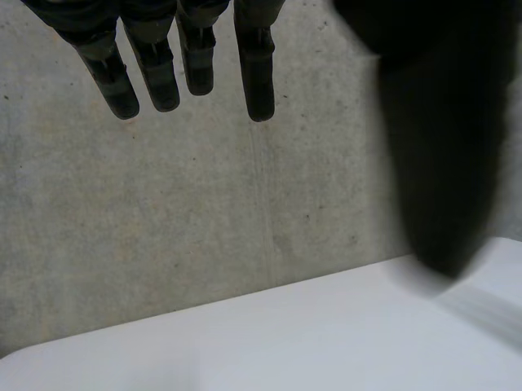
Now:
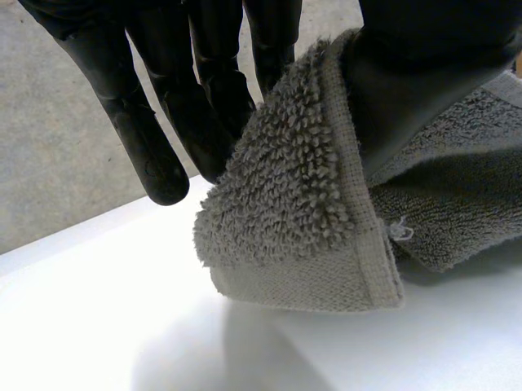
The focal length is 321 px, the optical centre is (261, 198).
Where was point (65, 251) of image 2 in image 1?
[112, 367]
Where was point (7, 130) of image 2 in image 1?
[94, 228]
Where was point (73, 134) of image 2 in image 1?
[149, 238]
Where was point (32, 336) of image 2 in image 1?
out of view
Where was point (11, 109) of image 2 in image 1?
[103, 210]
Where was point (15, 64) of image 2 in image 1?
[118, 173]
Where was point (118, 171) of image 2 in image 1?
[180, 277]
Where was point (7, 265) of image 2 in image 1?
[57, 364]
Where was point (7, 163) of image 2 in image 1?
[86, 256]
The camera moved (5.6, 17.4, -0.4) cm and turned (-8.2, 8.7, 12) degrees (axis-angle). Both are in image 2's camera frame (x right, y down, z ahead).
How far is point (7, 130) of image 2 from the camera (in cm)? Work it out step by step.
Same point in image 1: (94, 228)
Lens distortion: small
Corrected for the turn = (94, 228) rotated by (8.2, -8.7, -12) degrees = (35, 225)
Shift in y = 225 − 130 = 95 px
Pixels from centre = 225 − 198 = 27 px
Depth = (focal length × move down − pixels from centre × move ahead) / shift = (321 × 17.4 − 27 × (-0.4)) / 95 = (5585.4 − (-10.8)) / 95 = 5596.2 / 95 = 58.9 cm
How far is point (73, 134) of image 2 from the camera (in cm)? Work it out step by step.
Same point in image 1: (149, 238)
Lens distortion: small
Corrected for the turn = (149, 238) rotated by (8.2, -8.7, -12) degrees = (100, 222)
Shift in y = 222 − 134 = 88 px
Pixels from centre = 222 − 198 = 24 px
Depth = (focal length × move down − pixels from centre × move ahead) / shift = (321 × 17.4 − 24 × (-0.4)) / 88 = (5585.4 − (-9.6)) / 88 = 5595 / 88 = 63.6 cm
